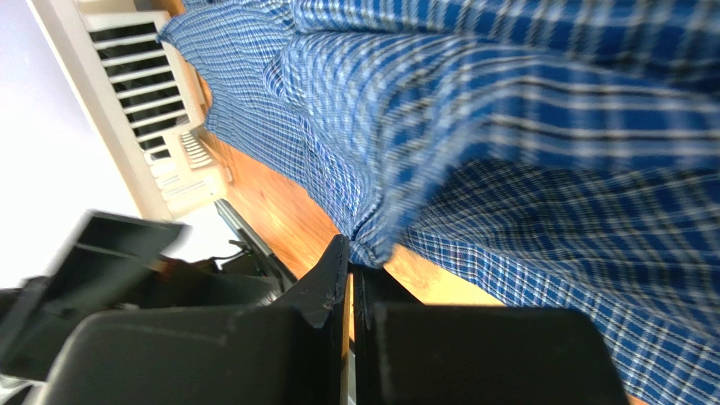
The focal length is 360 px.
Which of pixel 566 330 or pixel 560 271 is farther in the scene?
pixel 560 271

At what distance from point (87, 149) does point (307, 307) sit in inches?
25.50

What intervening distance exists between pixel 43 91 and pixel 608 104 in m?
0.685

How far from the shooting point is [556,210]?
84 millimetres

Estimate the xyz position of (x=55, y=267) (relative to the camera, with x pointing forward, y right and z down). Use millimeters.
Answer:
(226, -189, 42)

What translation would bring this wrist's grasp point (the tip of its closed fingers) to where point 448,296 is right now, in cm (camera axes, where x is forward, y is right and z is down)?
(6.5, 5.5, 3.9)

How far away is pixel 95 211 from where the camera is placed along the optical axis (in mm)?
245

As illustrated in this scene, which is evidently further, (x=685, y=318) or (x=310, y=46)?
(x=310, y=46)

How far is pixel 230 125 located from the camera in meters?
0.424

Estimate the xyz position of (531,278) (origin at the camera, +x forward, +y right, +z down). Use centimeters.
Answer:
(14.5, 7.1, 3.1)

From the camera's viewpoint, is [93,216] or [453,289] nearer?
[453,289]

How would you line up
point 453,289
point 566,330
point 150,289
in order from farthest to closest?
point 150,289 > point 453,289 > point 566,330

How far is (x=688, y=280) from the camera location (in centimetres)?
6.8

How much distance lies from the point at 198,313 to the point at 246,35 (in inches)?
10.70

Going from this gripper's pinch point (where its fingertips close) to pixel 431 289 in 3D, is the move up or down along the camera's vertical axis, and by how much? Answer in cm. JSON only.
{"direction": "down", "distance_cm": 3.8}

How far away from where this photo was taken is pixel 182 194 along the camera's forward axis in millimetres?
556

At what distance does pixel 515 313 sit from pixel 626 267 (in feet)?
0.202

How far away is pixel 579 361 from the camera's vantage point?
31 millimetres

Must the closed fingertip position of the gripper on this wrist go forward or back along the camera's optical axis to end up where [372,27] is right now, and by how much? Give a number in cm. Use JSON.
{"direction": "back", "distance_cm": 4.9}

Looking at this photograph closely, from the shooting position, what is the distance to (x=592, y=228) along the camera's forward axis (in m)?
0.079

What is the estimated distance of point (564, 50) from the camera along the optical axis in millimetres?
63

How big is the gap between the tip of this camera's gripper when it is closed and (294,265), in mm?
357

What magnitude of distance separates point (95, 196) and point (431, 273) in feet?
1.977

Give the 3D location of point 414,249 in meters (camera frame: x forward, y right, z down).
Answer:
(0.204, 0.033, 0.027)

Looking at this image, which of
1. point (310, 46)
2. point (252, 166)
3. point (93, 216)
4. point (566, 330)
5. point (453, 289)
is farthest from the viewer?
point (252, 166)

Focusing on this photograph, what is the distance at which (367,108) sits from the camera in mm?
87

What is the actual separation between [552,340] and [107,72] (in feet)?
1.839
